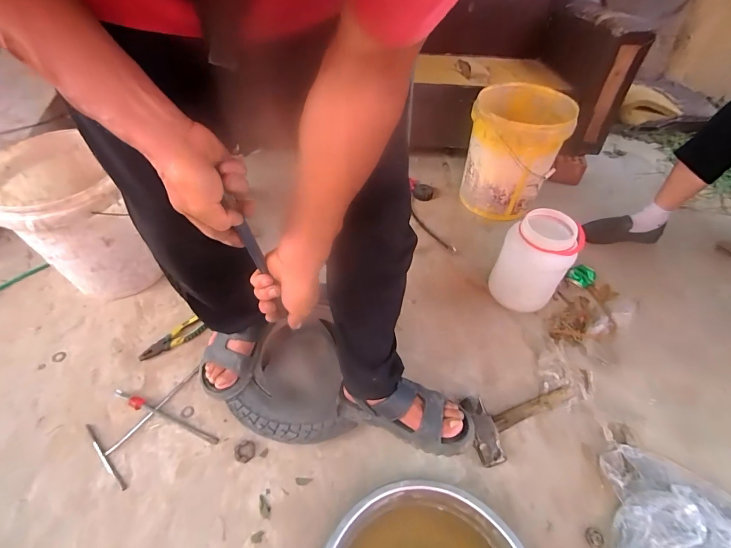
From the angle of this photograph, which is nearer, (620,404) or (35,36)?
(35,36)

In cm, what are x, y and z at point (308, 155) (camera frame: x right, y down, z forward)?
(-6.2, -12.9, 40.0)

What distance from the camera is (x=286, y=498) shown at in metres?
0.769

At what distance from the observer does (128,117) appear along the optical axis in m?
0.330

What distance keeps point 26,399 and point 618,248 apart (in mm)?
1851

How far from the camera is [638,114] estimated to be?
6.458ft

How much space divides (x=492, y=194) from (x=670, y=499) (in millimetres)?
942

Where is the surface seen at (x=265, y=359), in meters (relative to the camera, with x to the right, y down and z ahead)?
(-0.248, 0.211, 0.911)

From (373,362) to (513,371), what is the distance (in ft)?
1.541

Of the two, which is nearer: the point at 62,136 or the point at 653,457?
the point at 653,457

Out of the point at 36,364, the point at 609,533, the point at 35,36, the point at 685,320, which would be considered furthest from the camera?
the point at 685,320

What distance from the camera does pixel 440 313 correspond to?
1072 mm

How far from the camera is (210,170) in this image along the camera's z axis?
37.4cm

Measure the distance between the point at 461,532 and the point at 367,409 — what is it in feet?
0.956

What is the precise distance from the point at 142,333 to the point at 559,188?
1.753 metres

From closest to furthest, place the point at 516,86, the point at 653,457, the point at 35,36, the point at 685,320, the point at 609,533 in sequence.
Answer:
the point at 35,36 → the point at 609,533 → the point at 653,457 → the point at 685,320 → the point at 516,86

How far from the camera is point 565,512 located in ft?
2.510

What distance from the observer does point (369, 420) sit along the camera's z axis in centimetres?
73.4

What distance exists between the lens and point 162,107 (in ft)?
1.132

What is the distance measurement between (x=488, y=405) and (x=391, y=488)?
0.338 m

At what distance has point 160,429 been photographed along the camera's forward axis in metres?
0.838

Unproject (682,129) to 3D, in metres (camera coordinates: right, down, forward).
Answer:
(1.593, -0.724, 1.847)

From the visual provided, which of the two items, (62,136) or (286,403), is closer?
(286,403)
